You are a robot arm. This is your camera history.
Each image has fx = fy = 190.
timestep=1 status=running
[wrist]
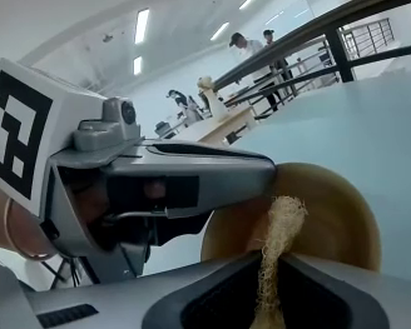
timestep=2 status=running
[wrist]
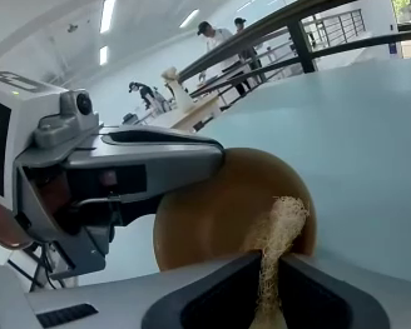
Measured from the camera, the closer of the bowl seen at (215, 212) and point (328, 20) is the bowl seen at (215, 212).
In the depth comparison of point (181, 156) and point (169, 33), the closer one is point (181, 156).
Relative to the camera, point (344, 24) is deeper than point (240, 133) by 2.90m.
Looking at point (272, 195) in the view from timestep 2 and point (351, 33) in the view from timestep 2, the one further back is point (351, 33) in the view from timestep 2.
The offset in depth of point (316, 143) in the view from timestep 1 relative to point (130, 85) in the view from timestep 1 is -4.56m.
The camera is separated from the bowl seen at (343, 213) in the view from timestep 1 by 0.09m.
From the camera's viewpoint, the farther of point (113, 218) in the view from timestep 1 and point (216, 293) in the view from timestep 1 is point (113, 218) in the view from timestep 1.
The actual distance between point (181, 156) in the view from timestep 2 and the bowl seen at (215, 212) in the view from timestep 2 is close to 0.06m.
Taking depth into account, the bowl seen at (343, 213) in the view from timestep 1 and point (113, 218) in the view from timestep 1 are 0.14m apart.
